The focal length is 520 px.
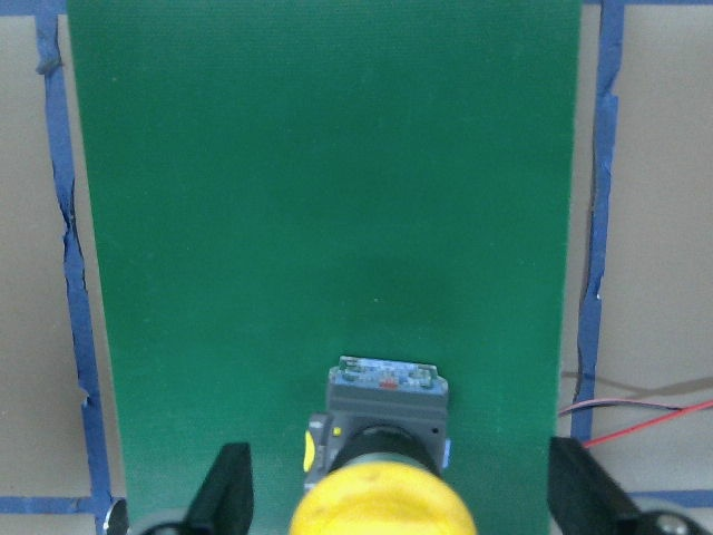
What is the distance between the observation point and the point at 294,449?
176 millimetres

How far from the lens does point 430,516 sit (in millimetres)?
123

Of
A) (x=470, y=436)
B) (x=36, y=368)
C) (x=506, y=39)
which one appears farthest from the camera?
(x=36, y=368)

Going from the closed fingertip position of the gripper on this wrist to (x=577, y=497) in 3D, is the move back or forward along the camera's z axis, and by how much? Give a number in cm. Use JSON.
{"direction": "back", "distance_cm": 3.4}

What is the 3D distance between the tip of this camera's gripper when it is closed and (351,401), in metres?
0.021

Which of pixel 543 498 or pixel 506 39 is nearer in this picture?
pixel 506 39

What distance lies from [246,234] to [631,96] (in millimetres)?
174

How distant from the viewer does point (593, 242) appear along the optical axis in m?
0.233

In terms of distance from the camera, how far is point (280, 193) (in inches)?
6.27

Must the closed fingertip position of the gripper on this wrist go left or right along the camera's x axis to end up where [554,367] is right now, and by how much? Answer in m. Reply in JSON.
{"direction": "right", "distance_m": 0.051}

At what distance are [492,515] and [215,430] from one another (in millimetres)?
99

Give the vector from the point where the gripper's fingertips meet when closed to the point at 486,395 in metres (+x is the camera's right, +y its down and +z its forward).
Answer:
(0.030, -0.016, 0.011)

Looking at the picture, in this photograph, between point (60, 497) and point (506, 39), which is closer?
point (506, 39)

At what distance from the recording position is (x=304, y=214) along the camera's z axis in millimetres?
161

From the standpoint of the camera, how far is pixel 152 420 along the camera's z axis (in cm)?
17.4

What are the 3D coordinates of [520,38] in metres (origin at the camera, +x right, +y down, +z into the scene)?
(0.047, -0.067, 0.151)

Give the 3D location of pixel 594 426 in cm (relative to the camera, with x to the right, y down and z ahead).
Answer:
(11.3, 7.6, 24.9)

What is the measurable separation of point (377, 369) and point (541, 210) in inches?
2.81

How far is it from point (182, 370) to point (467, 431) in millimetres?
97

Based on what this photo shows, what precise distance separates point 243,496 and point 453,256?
0.301 feet

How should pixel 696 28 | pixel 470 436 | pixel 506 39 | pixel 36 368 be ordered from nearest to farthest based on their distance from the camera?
pixel 506 39 → pixel 470 436 → pixel 696 28 → pixel 36 368

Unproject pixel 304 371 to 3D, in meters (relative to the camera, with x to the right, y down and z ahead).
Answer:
(-0.018, 0.034, 0.170)

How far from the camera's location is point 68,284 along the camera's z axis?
9.50 inches

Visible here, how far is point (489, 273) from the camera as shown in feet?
0.536

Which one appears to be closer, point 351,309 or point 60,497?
point 351,309

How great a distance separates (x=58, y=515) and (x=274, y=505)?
15.7cm

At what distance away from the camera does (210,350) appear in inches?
6.65
